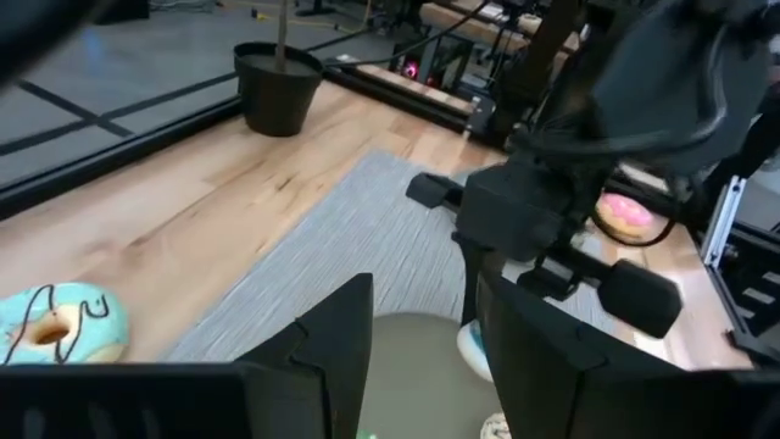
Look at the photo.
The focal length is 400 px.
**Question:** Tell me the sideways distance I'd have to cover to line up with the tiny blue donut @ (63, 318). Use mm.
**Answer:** 231 millimetres left

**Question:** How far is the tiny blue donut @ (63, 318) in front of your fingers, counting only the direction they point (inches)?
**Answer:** 5.0 inches

